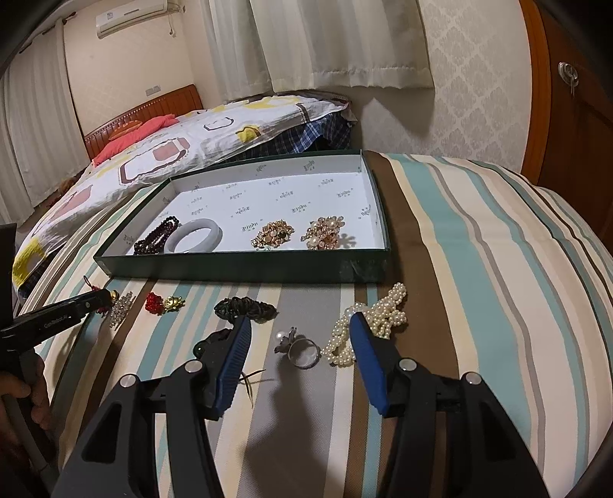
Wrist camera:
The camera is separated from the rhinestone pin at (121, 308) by 7.4 inches.
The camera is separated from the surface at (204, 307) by 7.1 inches.
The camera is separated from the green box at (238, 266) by 7.1 inches.
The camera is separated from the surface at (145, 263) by 7.7 inches.
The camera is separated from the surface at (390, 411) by 2.4 inches.
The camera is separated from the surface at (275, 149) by 30.6 inches.
